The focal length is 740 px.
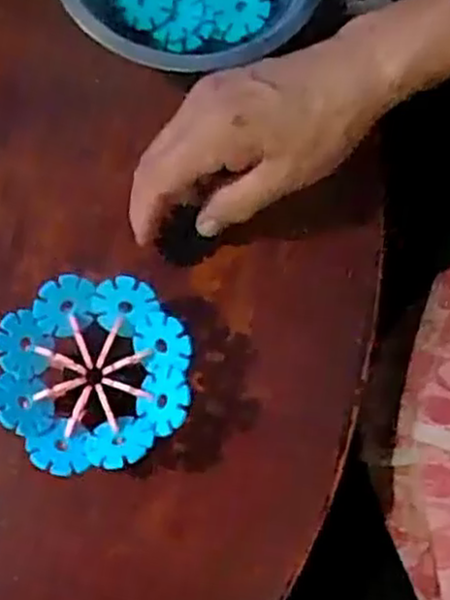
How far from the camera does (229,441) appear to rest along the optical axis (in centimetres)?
36.9

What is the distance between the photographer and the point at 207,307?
1.263ft

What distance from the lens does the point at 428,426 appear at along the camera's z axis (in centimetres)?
34.5

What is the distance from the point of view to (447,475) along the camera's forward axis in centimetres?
33.5

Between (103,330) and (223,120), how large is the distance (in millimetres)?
113

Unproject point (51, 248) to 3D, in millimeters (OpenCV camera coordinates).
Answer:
(-94, -28, 390)

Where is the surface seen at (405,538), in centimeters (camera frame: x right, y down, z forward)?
(9.8, 13.1, 41.6)

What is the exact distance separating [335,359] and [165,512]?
4.53 inches

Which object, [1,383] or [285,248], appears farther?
[285,248]

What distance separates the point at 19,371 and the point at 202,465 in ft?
0.33

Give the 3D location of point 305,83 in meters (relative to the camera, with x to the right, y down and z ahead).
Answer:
(0.035, -0.096, 0.336)

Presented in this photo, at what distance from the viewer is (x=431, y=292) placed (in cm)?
43.3

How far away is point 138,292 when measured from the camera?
345 mm

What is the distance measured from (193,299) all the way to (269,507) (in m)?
0.11

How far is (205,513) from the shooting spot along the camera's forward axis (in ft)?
1.19

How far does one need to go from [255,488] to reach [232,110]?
7.11 inches

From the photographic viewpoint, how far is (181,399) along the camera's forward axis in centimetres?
33.3

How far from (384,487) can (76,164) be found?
24.9 centimetres

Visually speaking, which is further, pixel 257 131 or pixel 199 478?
pixel 199 478

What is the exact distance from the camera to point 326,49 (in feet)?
1.15
